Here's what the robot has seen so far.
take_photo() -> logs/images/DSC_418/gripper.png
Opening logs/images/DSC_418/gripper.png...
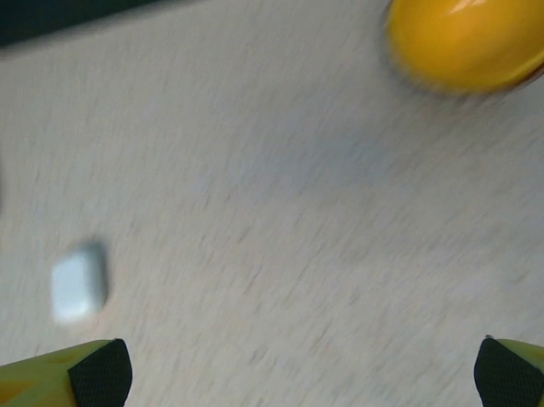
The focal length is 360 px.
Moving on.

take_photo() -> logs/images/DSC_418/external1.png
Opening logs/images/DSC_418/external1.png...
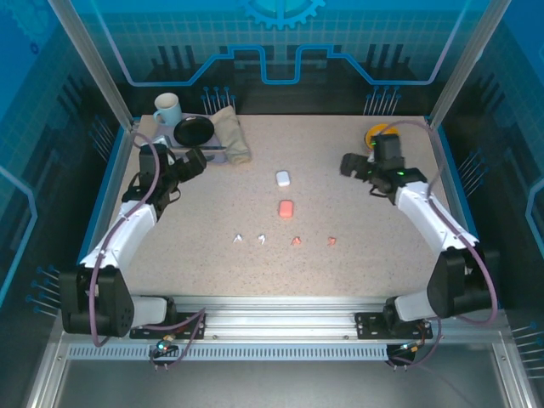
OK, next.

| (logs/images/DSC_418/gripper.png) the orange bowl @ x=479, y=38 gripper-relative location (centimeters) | right 12 / up 8 / forward 21 |
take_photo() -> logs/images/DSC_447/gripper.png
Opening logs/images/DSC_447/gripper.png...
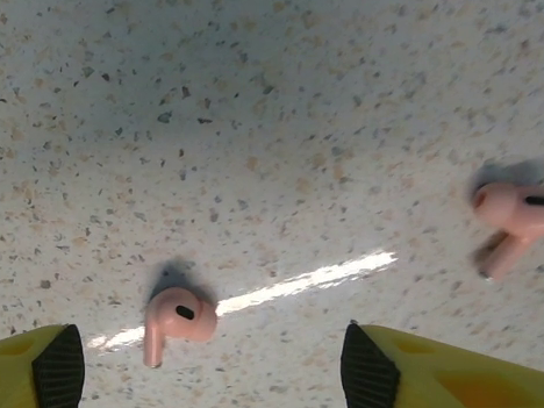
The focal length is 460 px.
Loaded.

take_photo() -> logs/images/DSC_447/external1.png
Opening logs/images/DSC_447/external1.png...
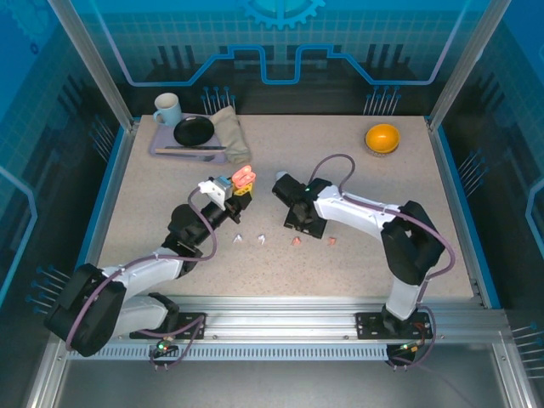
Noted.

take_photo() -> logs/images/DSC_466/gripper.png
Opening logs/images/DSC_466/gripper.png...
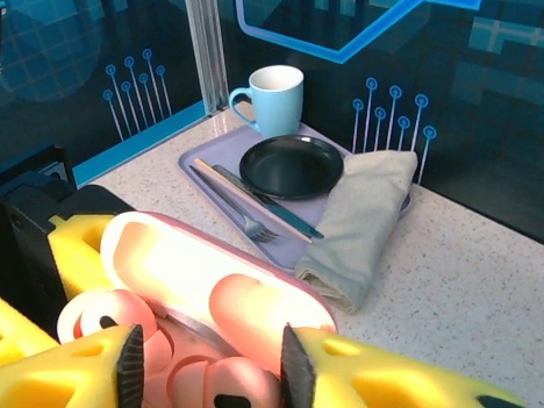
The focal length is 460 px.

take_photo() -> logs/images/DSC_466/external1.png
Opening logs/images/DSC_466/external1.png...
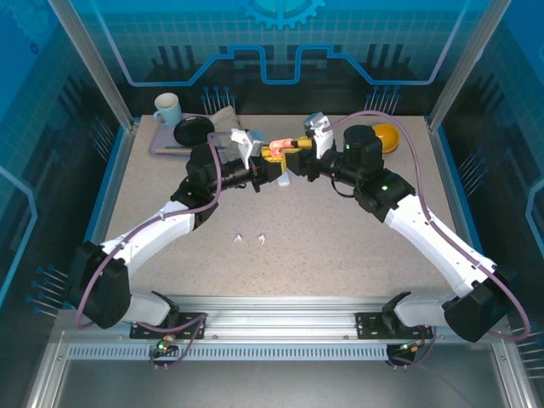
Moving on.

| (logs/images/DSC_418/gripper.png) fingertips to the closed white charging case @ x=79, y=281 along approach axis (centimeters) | 18 |
